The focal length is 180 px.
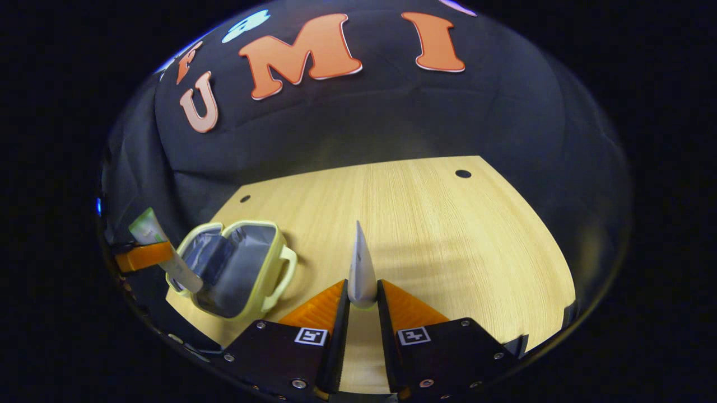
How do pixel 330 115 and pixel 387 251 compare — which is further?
pixel 330 115

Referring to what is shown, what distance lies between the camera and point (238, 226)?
448 mm

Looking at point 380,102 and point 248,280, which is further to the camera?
point 380,102

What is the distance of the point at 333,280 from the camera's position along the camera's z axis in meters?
0.336

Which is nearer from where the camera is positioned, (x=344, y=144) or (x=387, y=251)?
(x=387, y=251)

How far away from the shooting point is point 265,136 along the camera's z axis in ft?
1.828

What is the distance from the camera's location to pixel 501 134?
19.38 inches

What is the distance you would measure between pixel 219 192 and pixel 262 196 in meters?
0.356

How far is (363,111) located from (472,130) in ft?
1.330

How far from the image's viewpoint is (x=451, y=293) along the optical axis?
0.259 m

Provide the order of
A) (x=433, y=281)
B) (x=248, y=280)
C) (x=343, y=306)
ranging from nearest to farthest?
(x=343, y=306), (x=433, y=281), (x=248, y=280)

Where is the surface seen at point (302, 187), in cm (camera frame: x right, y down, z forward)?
(-21.3, -8.5, 65.6)

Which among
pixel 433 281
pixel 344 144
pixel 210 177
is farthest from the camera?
pixel 210 177

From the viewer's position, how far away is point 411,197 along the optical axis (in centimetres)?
49.5

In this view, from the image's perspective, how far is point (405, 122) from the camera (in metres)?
0.526

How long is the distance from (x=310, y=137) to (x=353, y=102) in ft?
0.678

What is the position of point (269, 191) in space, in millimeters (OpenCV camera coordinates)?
(-373, -75, 687)

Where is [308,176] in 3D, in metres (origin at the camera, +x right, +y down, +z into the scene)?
(-0.206, -0.142, 0.712)

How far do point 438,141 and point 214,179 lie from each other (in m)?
1.055

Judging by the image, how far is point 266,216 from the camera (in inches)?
21.75

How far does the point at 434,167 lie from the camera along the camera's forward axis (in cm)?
60.2

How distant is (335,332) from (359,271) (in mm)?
52

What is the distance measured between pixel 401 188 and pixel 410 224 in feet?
0.528
